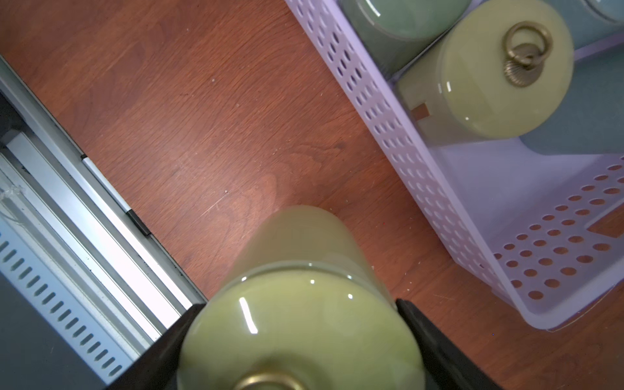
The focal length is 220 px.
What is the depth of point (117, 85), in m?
0.21
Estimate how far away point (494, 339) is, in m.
0.25
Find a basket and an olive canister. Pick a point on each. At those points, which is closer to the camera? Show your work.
Basket: at (510, 205), depth ≈ 22.9 cm
Olive canister: at (484, 88), depth ≈ 12.8 cm
Comparison: 12.8 < 22.9
Closer: olive canister
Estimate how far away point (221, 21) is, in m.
0.20
